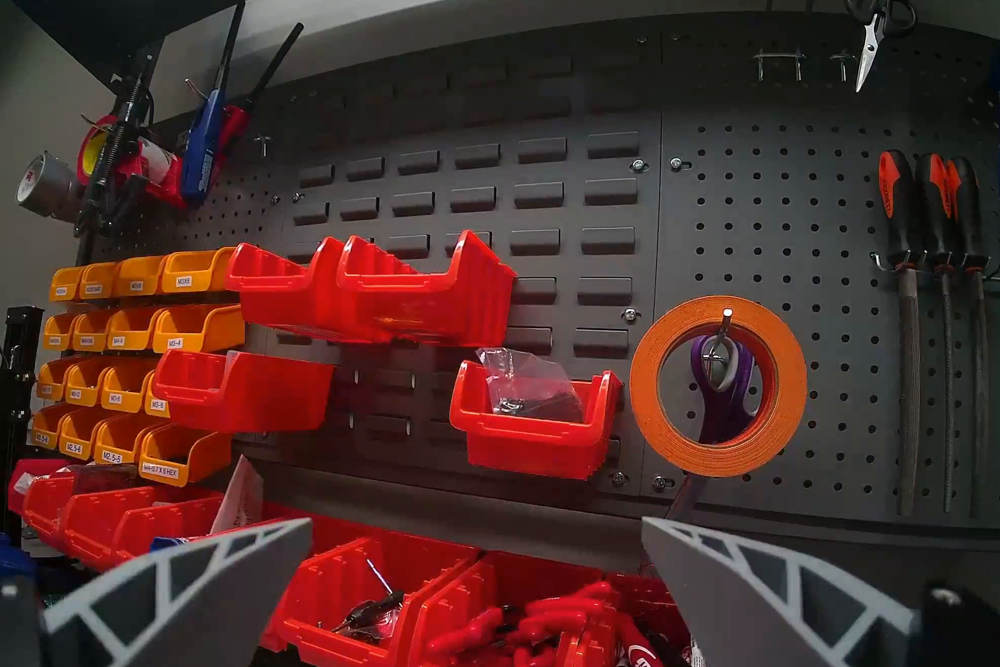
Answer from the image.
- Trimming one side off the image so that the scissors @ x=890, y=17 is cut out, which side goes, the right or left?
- Right.
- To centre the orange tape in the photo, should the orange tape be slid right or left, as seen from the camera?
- Left.
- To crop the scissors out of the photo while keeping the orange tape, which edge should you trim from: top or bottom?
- Top.
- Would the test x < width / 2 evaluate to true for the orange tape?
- No.
